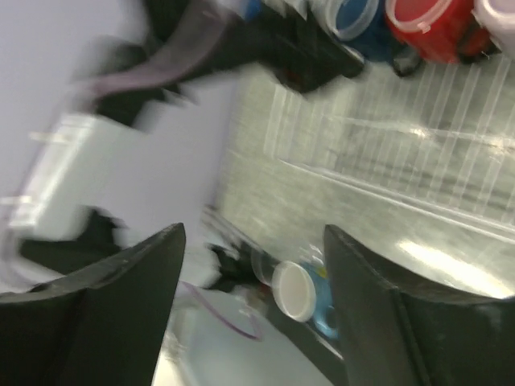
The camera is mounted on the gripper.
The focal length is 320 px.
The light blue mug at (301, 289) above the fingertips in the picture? No.
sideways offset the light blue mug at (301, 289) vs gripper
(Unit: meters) 0.061m right, approximately.
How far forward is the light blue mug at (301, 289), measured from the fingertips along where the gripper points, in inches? I'd say 4.3in.
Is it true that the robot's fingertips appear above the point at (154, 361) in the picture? Yes.
